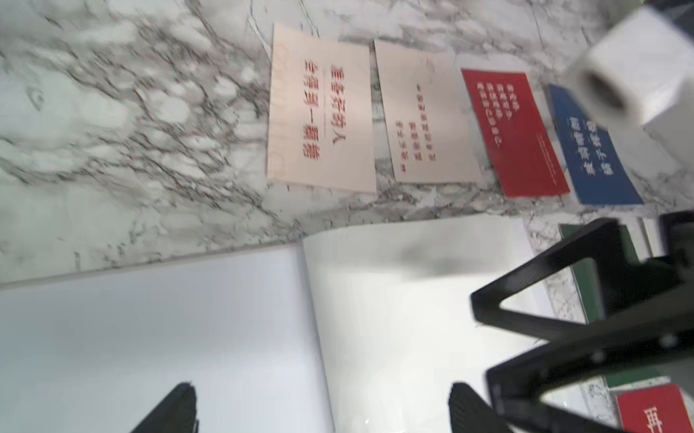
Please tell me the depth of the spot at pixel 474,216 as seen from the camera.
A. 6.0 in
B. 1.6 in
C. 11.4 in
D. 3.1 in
C

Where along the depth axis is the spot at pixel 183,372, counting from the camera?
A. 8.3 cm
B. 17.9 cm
B

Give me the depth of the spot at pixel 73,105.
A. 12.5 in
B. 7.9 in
B

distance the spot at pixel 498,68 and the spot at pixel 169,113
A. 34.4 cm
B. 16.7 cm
A

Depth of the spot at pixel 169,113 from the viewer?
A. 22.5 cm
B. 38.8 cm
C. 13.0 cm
A

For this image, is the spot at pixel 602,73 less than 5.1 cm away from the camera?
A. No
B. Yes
A

